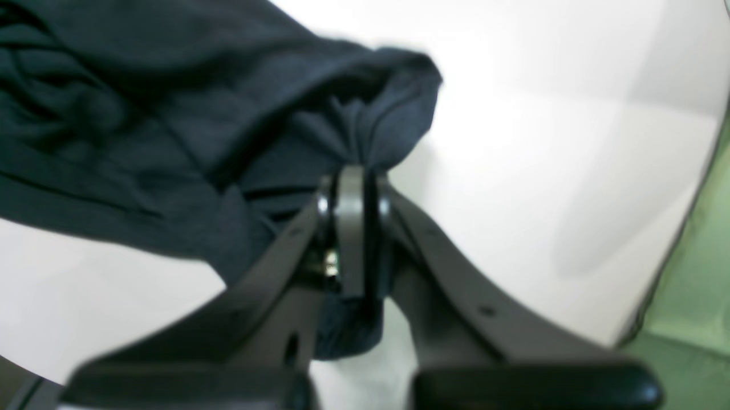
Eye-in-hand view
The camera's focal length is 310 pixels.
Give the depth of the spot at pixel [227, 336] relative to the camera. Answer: around 0.052 metres
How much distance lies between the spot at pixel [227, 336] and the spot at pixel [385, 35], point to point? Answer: around 0.217 metres
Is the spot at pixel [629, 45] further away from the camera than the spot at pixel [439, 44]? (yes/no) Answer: yes
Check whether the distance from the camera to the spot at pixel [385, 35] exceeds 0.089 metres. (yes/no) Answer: yes
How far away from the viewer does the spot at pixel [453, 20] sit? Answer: around 0.222 metres
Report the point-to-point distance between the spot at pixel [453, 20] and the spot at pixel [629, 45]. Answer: around 0.164 metres
